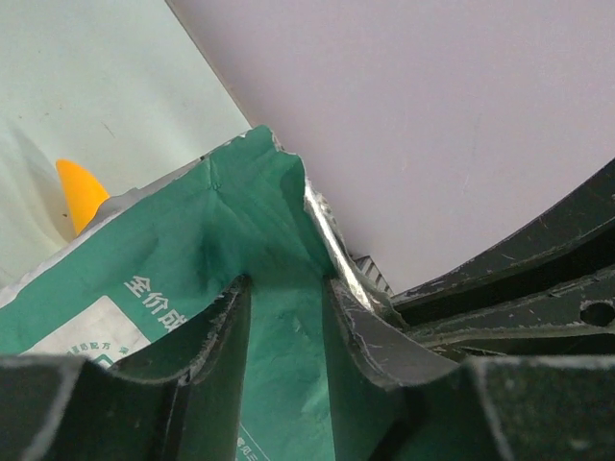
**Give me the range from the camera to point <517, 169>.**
64.7 cm

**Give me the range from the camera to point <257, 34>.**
70.2 cm

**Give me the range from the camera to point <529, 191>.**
65.7 cm

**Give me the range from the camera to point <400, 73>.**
64.5 cm

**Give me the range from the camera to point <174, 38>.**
64.0 cm

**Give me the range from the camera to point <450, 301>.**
16.5 cm

